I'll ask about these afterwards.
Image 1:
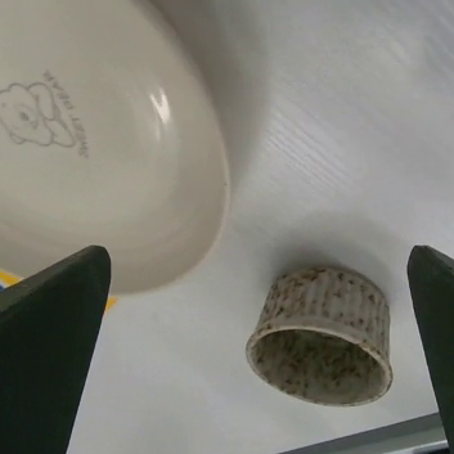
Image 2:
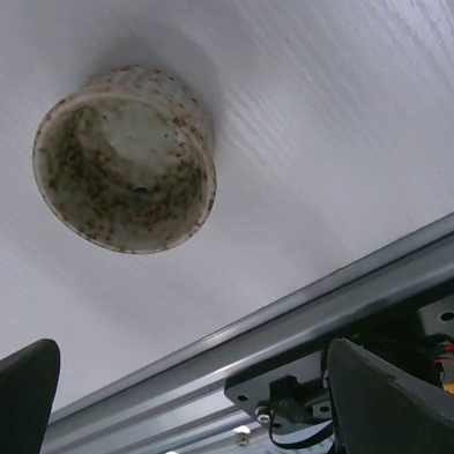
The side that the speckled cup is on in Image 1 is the right.
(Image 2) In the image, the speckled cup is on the left.
